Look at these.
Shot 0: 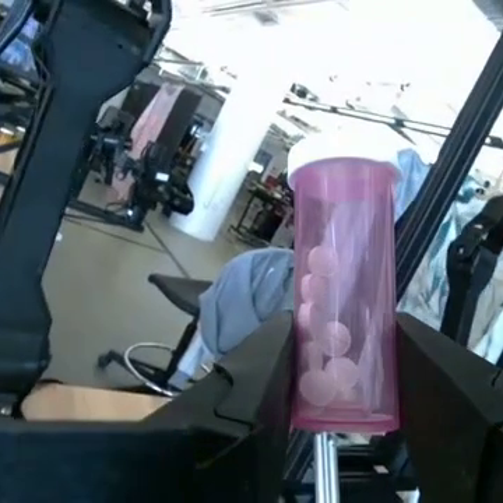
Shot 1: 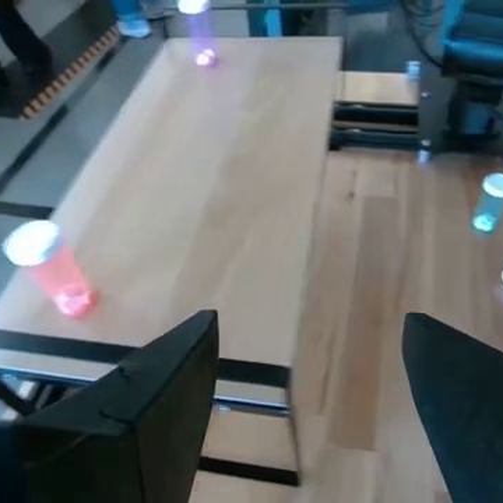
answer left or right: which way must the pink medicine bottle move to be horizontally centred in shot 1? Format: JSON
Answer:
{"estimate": "right"}
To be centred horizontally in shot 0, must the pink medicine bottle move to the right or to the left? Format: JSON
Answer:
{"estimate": "left"}
